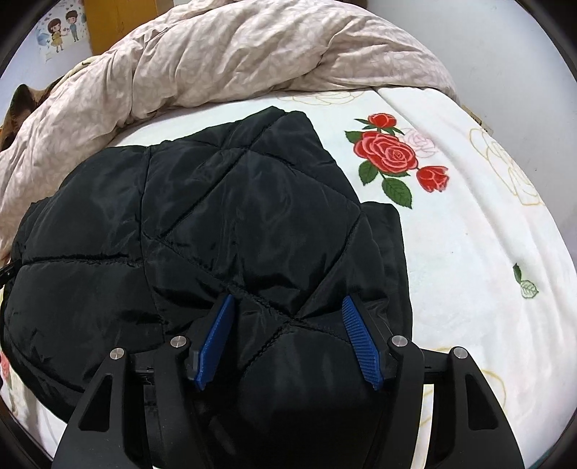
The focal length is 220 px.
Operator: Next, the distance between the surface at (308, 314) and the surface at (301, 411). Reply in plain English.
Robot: Estimated: 1.9 inches.
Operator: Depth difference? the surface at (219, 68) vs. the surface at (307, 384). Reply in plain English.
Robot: Something like 9.3 inches.
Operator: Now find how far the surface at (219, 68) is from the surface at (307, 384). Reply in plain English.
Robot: I get 19.1 inches.
